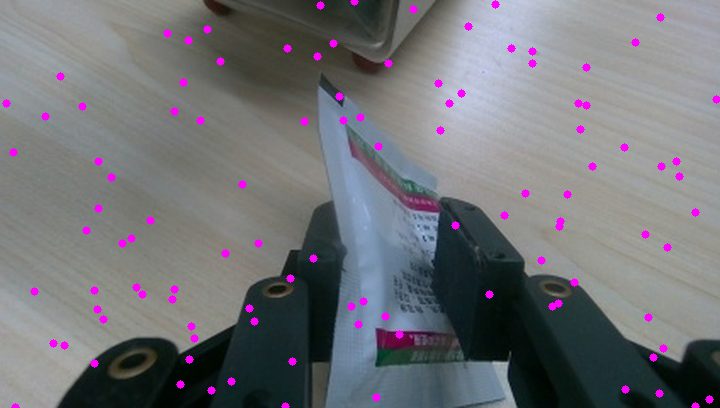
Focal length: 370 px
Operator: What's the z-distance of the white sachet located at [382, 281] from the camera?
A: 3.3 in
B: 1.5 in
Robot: A
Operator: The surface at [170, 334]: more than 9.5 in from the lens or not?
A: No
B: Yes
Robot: A
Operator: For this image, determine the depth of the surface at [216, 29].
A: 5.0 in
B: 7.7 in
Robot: B
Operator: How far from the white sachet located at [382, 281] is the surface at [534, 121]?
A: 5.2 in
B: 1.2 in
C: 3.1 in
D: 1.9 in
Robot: A
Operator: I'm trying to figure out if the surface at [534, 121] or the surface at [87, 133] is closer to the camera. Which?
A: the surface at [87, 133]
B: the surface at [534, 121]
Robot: A
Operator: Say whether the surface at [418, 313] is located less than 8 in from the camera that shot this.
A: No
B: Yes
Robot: B
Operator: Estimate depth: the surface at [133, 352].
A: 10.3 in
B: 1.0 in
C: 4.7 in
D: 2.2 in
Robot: D
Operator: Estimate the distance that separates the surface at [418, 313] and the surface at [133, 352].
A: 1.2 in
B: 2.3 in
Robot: B
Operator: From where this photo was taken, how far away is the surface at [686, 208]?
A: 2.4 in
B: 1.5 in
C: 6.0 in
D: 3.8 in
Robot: C
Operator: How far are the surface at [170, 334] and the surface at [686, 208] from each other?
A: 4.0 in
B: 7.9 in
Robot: B
